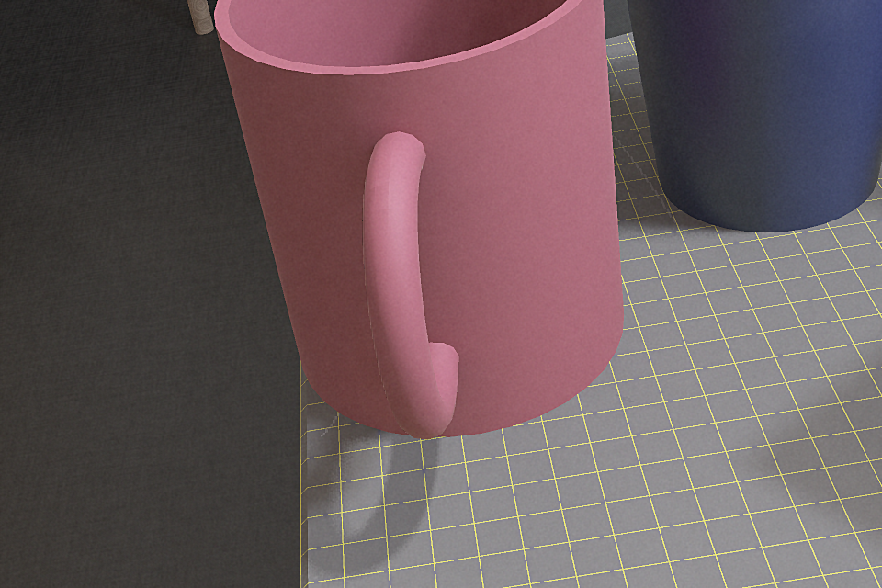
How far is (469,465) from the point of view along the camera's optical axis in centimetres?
29.5

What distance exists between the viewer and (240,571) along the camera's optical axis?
1.14 meters

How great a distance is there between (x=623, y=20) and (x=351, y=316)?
20.1 cm

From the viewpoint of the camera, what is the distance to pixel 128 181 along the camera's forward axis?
1.69 metres

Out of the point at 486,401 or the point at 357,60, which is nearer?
the point at 486,401

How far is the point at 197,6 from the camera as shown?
6.531 feet

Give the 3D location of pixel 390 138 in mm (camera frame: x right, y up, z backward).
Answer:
(-9, 29, -253)

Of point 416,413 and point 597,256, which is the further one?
point 597,256

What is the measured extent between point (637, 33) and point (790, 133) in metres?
0.05

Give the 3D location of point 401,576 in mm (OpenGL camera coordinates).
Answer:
(-8, -57, -272)

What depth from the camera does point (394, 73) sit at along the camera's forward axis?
249mm

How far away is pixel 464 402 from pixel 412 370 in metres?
0.06

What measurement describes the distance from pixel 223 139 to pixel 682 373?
1493mm

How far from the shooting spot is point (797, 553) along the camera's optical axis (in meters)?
0.26

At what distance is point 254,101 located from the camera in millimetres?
269

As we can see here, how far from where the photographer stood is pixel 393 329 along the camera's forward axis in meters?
0.24

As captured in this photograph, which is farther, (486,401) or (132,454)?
(132,454)
